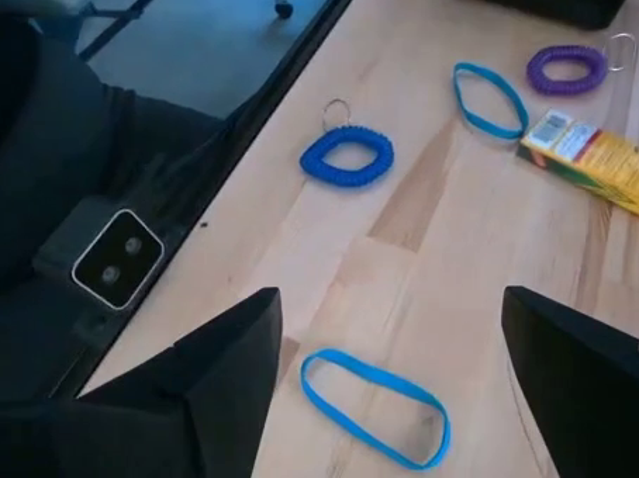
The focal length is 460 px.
To measure how far the purple coil is from the gripper, holding the tape's zero end at the purple coil, which way would the tape run as seen from the camera, left or right?
left
In the camera's view, would moving the gripper a little to the right bring it sideways nearer to the yellow packet @ (612, 168)?
yes
If the gripper was sweeping rightward in the camera view to line up with the yellow packet @ (612, 168) and stopped now, which describes its error, overshot or stopped short?
stopped short
Someone who gets it wrong says the purple coil is on which side of the gripper in the camera view, left or right?
left
If detections are sorted by top-left-origin y in descending order, which comes first, the yellow packet @ (612, 168) or the purple coil?
the yellow packet
